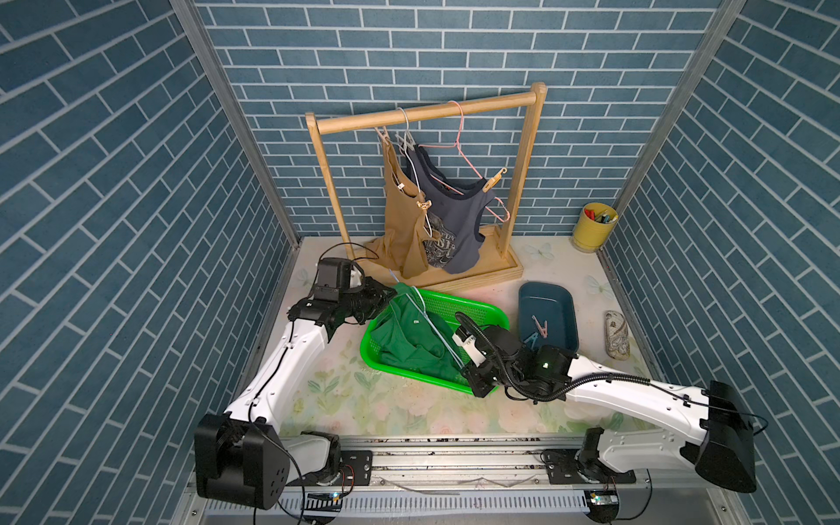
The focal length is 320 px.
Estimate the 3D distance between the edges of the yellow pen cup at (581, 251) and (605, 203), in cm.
18.3
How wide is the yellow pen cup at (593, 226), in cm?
12.7
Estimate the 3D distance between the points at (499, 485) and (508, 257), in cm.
68.5
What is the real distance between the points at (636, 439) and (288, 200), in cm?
116.3
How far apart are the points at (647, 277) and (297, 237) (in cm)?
123.8
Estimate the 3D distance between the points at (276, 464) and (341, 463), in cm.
37.4
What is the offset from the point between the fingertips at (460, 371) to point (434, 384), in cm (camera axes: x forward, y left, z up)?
1.8, 6.0, -3.8
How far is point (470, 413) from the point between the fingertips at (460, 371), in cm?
15.2
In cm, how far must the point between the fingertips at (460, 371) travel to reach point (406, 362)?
16.2
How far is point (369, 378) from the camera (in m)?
0.889
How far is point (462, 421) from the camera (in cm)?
82.2
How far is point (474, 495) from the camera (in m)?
0.722
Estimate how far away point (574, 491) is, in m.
0.727
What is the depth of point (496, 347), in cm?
56.4
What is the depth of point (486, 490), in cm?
72.8
